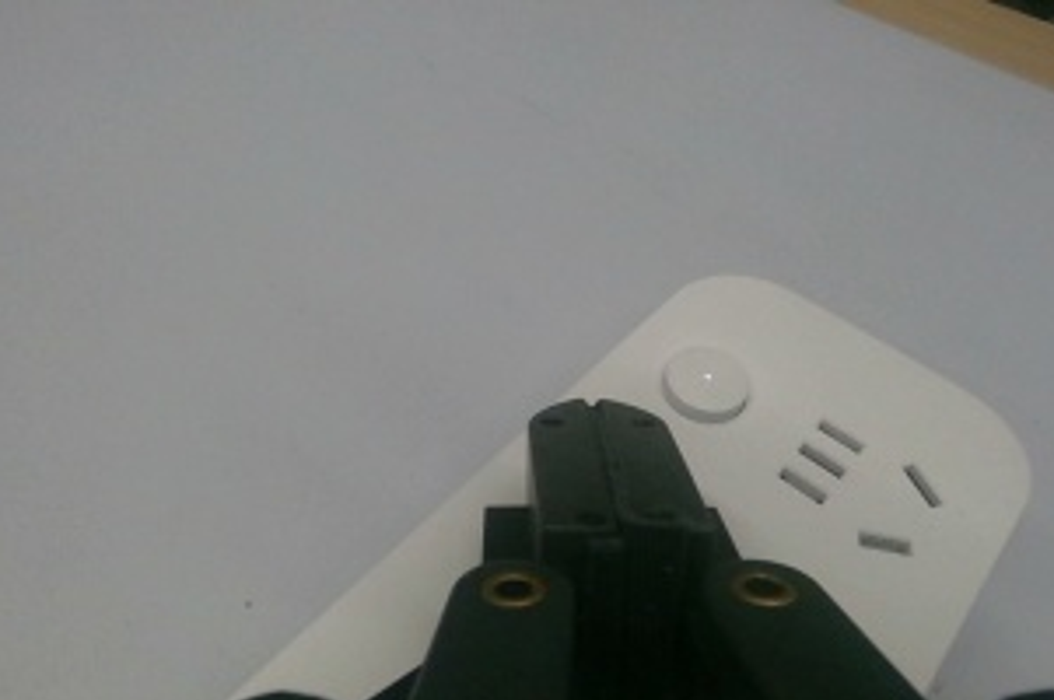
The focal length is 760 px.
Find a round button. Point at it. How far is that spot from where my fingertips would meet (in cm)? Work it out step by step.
Where the fingertips would meet: at (566, 464), depth ~ 11.2 cm
Round button: at (705, 383), depth ~ 13.2 cm
Forward = object depth - fingertip depth = 13.2 - 11.2 = 2.0 cm
Right of the fingertips ~ 2.6 cm
Down from the fingertips ~ -1.3 cm
Straight-line distance = sqrt(forward**2 + right**2 + down**2) = sqrt(2.0**2 + 2.6**2 + (-1.3)**2) = 3.5 cm
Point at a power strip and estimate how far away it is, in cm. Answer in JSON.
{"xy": [859, 467], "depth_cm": 12.5}
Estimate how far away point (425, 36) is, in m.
0.26
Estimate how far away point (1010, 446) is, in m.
0.13
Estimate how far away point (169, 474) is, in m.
0.15
